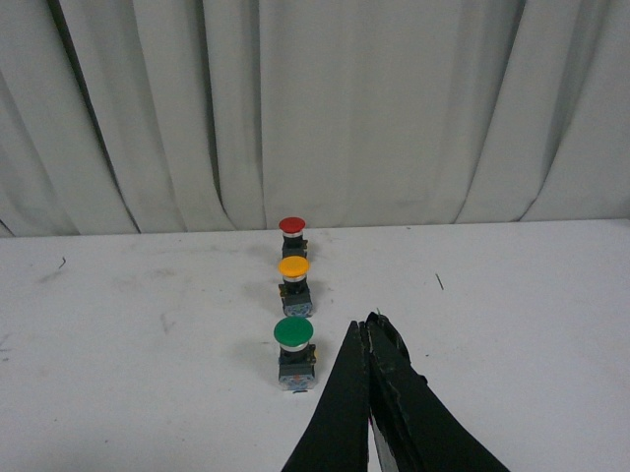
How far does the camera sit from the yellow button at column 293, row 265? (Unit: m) That's 0.469 metres.
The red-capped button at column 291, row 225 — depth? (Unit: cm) Its depth is about 55.6 centimetres.
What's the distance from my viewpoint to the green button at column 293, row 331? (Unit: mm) Somewhere near 373 millimetres.
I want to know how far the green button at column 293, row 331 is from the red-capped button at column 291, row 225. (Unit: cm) 21.3 centimetres or so.
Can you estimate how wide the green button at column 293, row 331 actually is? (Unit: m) My estimate is 0.037 metres.
